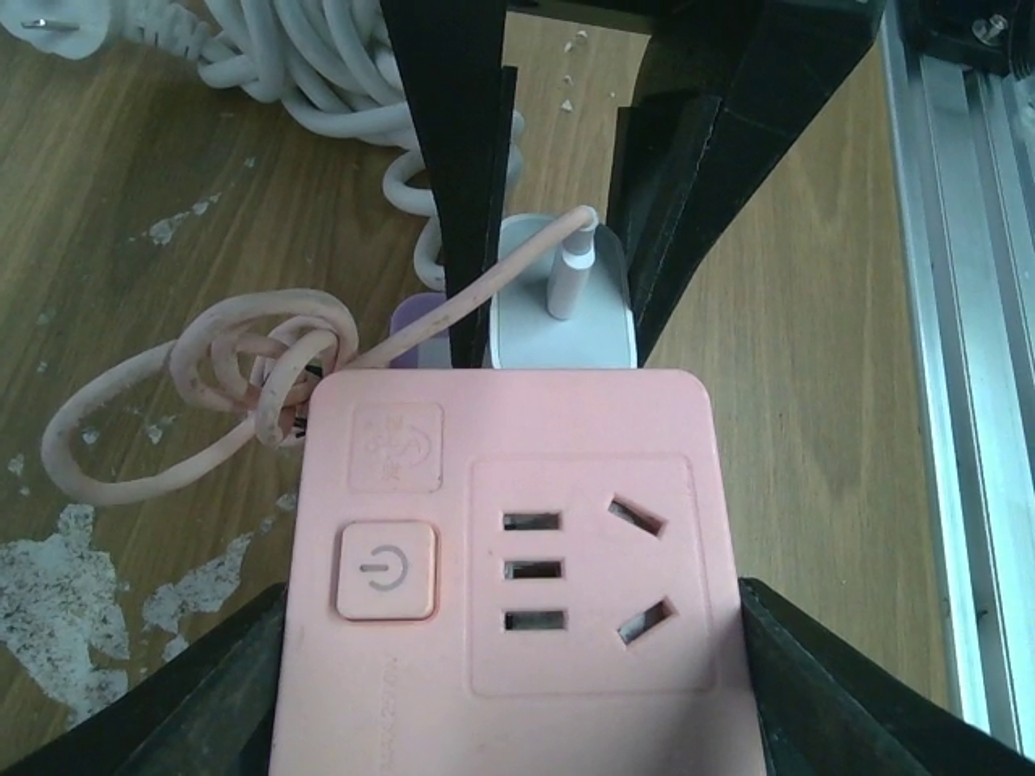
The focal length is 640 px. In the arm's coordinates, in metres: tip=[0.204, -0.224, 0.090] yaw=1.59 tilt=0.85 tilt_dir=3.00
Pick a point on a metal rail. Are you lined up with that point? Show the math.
Metal rail: at (954, 404)
Going straight down, the gripper lands at: (520, 622)
Error right in the picture ≈ 0.174 m
Error up in the picture ≈ 0.077 m
Picture right, in the arm's axes = (cos(yaw), sin(yaw)) = (cos(1.59), sin(1.59)) = (-0.019, 1.000)
Picture up, in the arm's axes = (-sin(yaw), cos(yaw)) = (-1.000, -0.019)
Move = error right × picture right + error up × picture up = 0.174 × (-0.019, 1.000) + 0.077 × (-1.000, -0.019) = (-0.080, 0.173) m
Target = tip + move = (0.204, -0.224) + (-0.080, 0.173) = (0.124, -0.051) m
Distance to move = √((-0.080)² + 0.173²) = 0.191 m
Lined up (within 0.02 m)? 0.191 ≥ 0.02, so no
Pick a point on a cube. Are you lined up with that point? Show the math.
Cube: at (510, 550)
Going straight down, the gripper lands at: (520, 622)
Error right in the picture ≈ -0.004 m
Error up in the picture ≈ 0.008 m
Picture right, in the arm's axes = (cos(yaw), sin(yaw)) = (cos(1.59), sin(1.59)) = (-0.019, 1.000)
Picture up, in the arm's axes = (-sin(yaw), cos(yaw)) = (-1.000, -0.019)
Move = error right × picture right + error up × picture up = -0.004 × (-0.019, 1.000) + 0.008 × (-1.000, -0.019) = (-0.008, -0.004) m
Target = tip + move = (0.204, -0.224) + (-0.008, -0.004) = (0.196, -0.228) m
Distance to move = √((-0.008)² + (-0.004)²) = 0.009 m
Lined up (within 0.02 m)? 0.009 < 0.02, so yes
